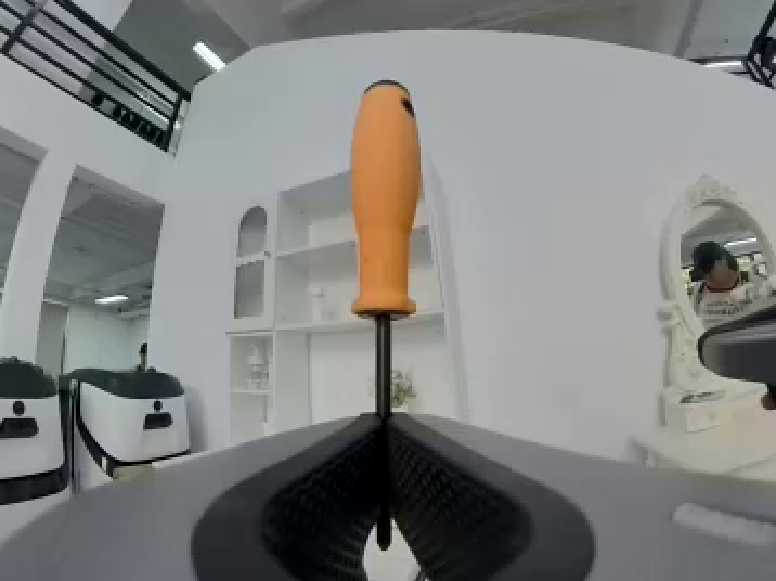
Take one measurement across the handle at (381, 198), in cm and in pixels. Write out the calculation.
Physical span ≈ 2.4 cm
Endpoints: (352, 198), (417, 198)
Span in the image = 417 - 352 = 65 px
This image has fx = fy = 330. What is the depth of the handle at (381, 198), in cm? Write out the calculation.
Depth = focal length · physical span / span in the image = 330 · 2.4 / 65 = 12.2 cm
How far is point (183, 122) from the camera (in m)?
2.551
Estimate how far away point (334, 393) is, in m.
1.363
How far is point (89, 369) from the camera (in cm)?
123.8
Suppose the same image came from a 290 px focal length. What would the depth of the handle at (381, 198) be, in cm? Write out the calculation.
Depth = focal length · physical span / span in the image = 290 · 2.4 / 65 = 10.7 cm
